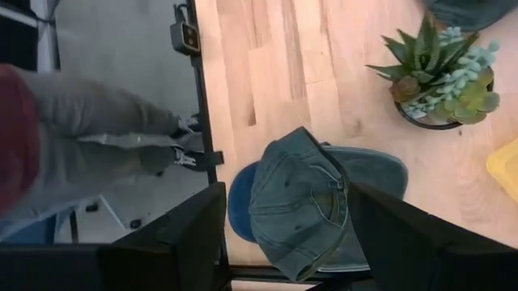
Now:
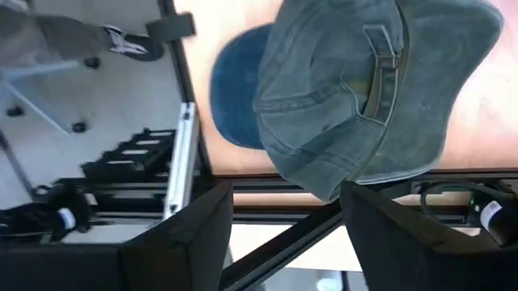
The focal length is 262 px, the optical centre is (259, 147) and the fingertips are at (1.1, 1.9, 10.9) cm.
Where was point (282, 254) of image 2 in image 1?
out of view
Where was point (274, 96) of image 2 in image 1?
[261, 205]
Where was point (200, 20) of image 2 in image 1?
[226, 155]
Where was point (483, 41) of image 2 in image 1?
[397, 173]
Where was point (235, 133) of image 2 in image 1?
[242, 230]
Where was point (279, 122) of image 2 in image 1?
[265, 222]
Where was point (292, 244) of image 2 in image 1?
out of view
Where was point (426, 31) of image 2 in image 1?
[355, 167]
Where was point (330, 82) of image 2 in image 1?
[303, 197]
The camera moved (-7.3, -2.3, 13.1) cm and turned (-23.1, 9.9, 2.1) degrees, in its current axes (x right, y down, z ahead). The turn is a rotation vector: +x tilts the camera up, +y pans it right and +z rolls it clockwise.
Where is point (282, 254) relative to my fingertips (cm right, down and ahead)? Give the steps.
In image 1: out of view, so can't triangulate
Depth by eye ~ 24.4 cm
Right of the camera = (x - centre x) * depth / focal length = (282 - 259) * 24.4 / 262 = 2.1 cm
Down from the camera = (y - centre y) * depth / focal length = (254 - 147) * 24.4 / 262 = 10.0 cm
Offset = (right, down, depth) - fingertips = (2.1, 10.0, 24.4) - (1.1, 1.9, 10.9) = (1.0, 8.1, 13.5) cm
If I closed now, would that point be between the fingertips? no
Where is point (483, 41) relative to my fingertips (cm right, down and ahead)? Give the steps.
In image 1: (397, 173)
Lens distortion: small
Corrected for the turn = (397, 173) rotated by (23.1, -9.9, -2.1) degrees = (347, 62)
Parallax in x = 347 - 483 = -136 px
Pixels from centre = 347 - 259 = 88 px
Depth = (focal length * move right - pixels from centre * move ahead) / parallax = (262 * (-7.3) - 88 * 13.1) / (-136) = (-1912.6 - 1152.8) / (-136) = -3065.4 / (-136) = 22.5 cm
Right of the camera ~ 19.5 cm
Down from the camera ~ -9.2 cm
Offset = (right, down, depth) - fingertips = (19.5, -9.2, 22.5) - (1.1, 1.9, 10.9) = (18.4, -11.1, 11.6) cm
If I closed now, would that point be between the fingertips? no
